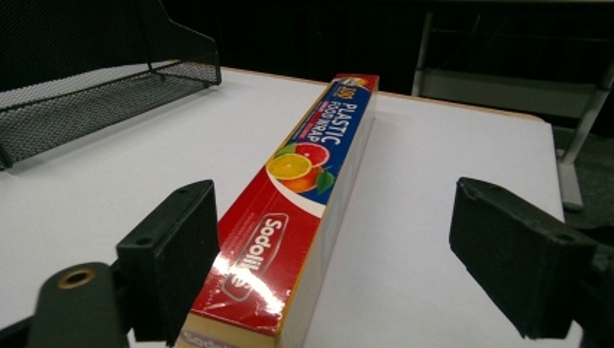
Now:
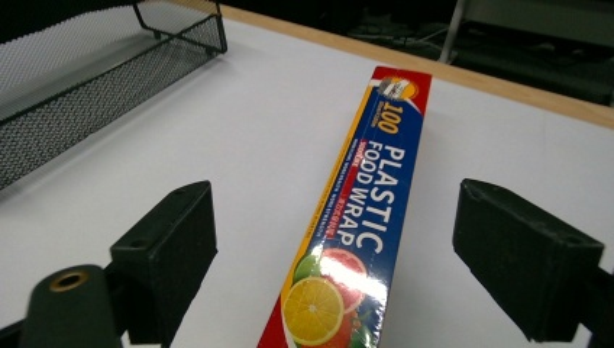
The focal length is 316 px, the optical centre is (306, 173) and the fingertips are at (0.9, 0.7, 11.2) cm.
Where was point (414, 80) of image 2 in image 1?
[365, 78]
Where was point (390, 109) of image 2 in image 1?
[346, 89]
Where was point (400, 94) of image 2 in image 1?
[354, 83]
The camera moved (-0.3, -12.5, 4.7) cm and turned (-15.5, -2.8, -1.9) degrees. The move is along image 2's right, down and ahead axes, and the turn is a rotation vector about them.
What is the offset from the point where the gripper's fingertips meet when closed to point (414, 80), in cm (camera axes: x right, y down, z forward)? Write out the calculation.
In image 1: (365, 78)
Lens distortion: small
With the camera's turn undone = (365, 78) rotated by (15.5, 2.8, 1.9) degrees = (395, -25)
Disparity in y = -25 - 80 = -105 px
Pixels from centre = -25 - 173 = -198 px
Depth = (focal length * move down - pixels from centre * move ahead) / disparity = (316 * (-12.5) - (-198) * 4.7) / (-105) = (-3950 - (-930.6)) / (-105) = -3019.4 / (-105) = 28.8 cm
Right of the camera = (x - centre x) * depth / focal length = (414 - 306) * 28.8 / 316 = 9.8 cm
Down from the camera = (y - centre y) * depth / focal length = (80 - 173) * 28.8 / 316 = -8.5 cm
From the fingertips = (right, down, depth) - fingertips = (9.8, -8.5, 28.8) - (0.9, 0.7, 11.2) = (8.9, -9.2, 17.6) cm
Between the fingers? no
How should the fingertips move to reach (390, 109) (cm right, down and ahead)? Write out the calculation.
In image 1: (346, 89)
Lens distortion: small
With the camera's turn undone = (346, 89) rotated by (15.5, 2.8, 1.9) degrees = (372, -12)
Disparity in y = -12 - 109 = -121 px
Pixels from centre = -12 - 173 = -185 px
Depth = (focal length * move down - pixels from centre * move ahead) / disparity = (316 * (-12.5) - (-185) * 4.7) / (-121) = (-3950 - (-869.5)) / (-121) = -3080.5 / (-121) = 25.5 cm
Right of the camera = (x - centre x) * depth / focal length = (390 - 306) * 25.5 / 316 = 6.8 cm
Down from the camera = (y - centre y) * depth / focal length = (109 - 173) * 25.5 / 316 = -5.2 cm
From the fingertips = (right, down, depth) - fingertips = (6.8, -5.2, 25.5) - (0.9, 0.7, 11.2) = (5.9, -5.9, 14.3) cm
Between the fingers? no
